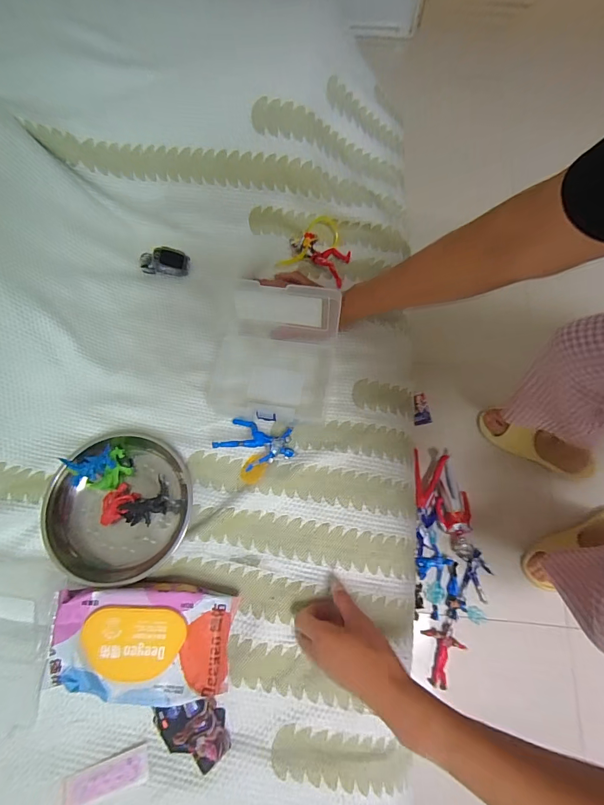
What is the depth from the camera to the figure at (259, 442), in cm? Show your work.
Edge pixels: (212, 442), (293, 455)
Actual size across the view ≈ 11.1 cm
Size in the image = √((293 - 212)² + (455 - 442)²) = 82 px
Focal length ≈ 370 px
Depth = focal length · actual size / size in the image = 370 · 11.1 / 82 = 50.1 cm
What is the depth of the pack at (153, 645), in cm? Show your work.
Edge pixels: (48, 646), (228, 645)
Actual size across the view ≈ 20.6 cm
Size in the image = √((228 - 48)² + (646 - 645)²) = 180 px
Depth = focal length · actual size / size in the image = 370 · 20.6 / 180 = 42.3 cm
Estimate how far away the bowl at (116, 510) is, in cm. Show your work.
Edge pixels: (116, 433), (116, 587)
Actual size across the view ≈ 20.1 cm
Size in the image = 587 - 433 = 154 px
Depth = focal length · actual size / size in the image = 370 · 20.1 / 154 = 48.3 cm
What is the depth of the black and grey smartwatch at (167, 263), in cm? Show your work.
Edge pixels: (139, 259), (190, 263)
Actual size across the view ≈ 8.4 cm
Size in the image = √((190 - 139)² + (263 - 259)²) = 51 px
Depth = focal length · actual size / size in the image = 370 · 8.4 / 51 = 60.9 cm
